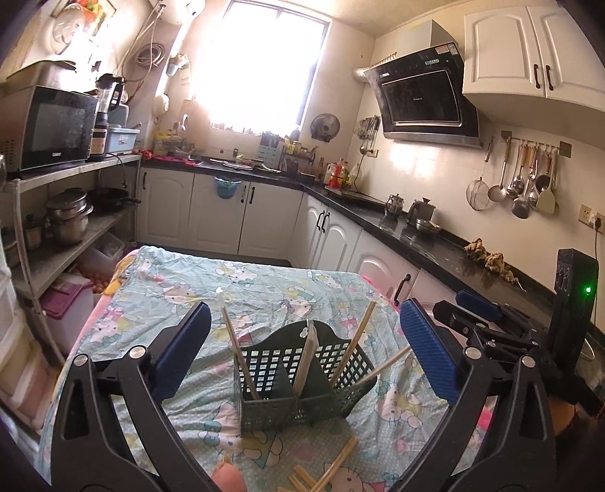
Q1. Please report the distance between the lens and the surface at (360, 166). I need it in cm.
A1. 206 centimeters

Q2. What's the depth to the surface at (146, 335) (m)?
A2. 0.33 meters

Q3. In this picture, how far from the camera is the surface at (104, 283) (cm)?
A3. 91 centimeters

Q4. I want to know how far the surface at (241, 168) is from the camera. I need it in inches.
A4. 67 inches

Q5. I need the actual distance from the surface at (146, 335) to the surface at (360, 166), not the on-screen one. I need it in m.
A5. 2.10 meters

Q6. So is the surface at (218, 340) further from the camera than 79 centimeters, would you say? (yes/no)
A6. no

